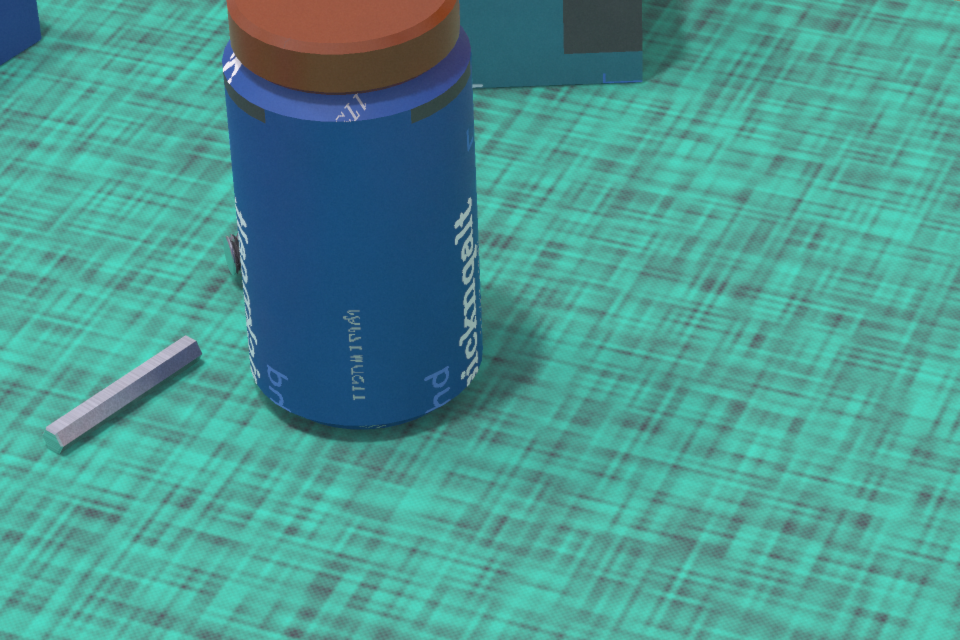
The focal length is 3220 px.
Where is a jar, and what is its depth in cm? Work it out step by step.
Position in the image: (355, 204)
Edge pixels: (237, 217), (476, 207)
Apparent size = √((476 − 237)² + (217 − 207)²) = 239 px
Actual size ≈ 6.2 cm
Depth = focal length × actual size ÷ apparent size = 3220 × 6.2 ÷ 239 = 83.5 cm
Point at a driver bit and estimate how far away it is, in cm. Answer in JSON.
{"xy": [121, 394], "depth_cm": 87.2}
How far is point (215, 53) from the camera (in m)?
1.02
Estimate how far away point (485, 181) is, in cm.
96.1
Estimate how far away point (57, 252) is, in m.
0.94
